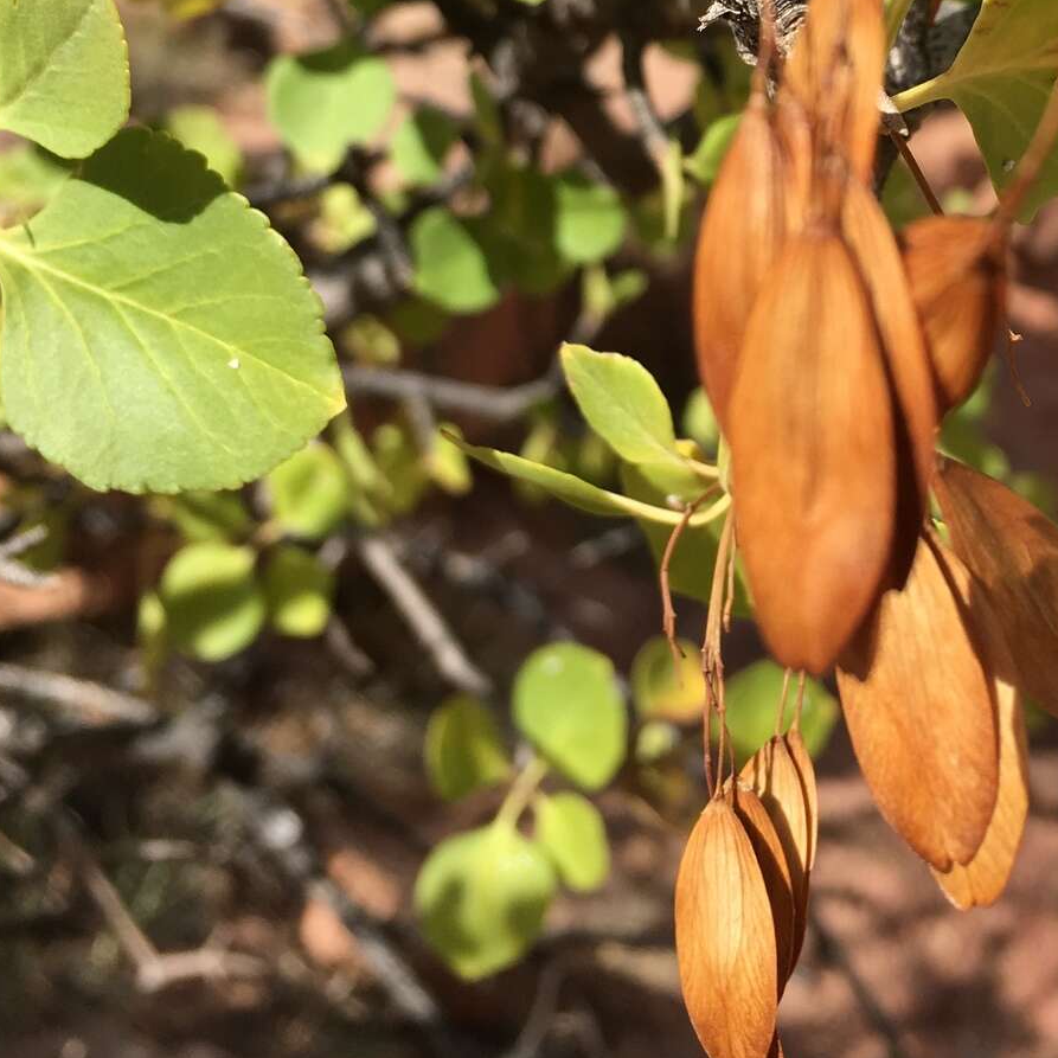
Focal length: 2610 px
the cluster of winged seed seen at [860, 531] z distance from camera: 11.4 cm.
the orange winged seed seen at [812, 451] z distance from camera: 11.4 cm.
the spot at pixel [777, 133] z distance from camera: 11.7 cm.
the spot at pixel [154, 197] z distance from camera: 17.4 cm.
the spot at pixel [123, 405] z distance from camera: 17.0 cm.
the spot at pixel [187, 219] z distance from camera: 17.4 cm.
